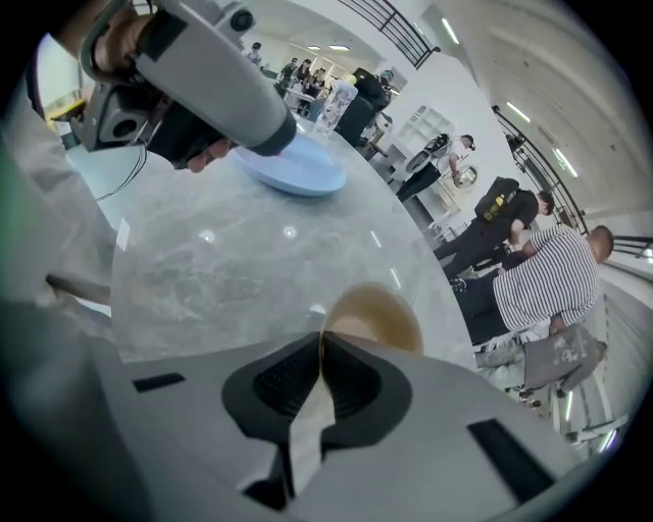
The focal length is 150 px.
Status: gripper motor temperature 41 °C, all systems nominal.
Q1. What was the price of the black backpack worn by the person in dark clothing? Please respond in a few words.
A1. The photo cannot show its price.

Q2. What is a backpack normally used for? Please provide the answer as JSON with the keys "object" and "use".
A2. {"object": "backpack", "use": "carrying belongings on the back"}

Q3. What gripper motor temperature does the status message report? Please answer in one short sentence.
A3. The reported gripper motor temperature is 41 °C.

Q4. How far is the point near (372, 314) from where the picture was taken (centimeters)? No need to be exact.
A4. 14

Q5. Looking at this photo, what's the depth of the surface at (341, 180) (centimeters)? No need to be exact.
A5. 31

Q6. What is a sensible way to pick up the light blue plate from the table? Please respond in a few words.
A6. Grip its rim gently, keeping it level.

